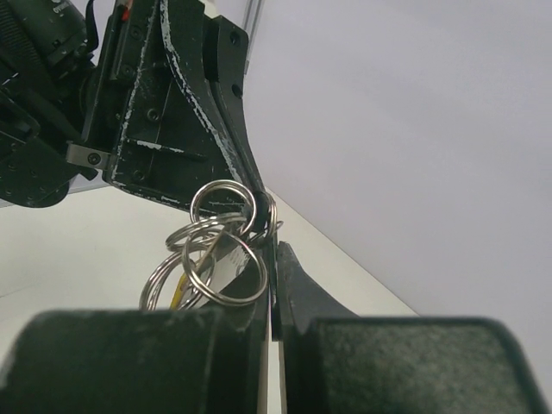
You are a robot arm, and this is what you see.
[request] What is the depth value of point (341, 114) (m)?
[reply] 0.755 meters
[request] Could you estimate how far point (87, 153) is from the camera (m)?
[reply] 0.164 meters
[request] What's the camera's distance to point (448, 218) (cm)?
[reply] 65.7 centimeters
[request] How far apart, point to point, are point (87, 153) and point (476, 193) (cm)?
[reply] 64.0 centimeters
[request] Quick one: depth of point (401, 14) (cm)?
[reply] 61.7 centimeters
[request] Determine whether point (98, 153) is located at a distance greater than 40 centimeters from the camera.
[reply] no
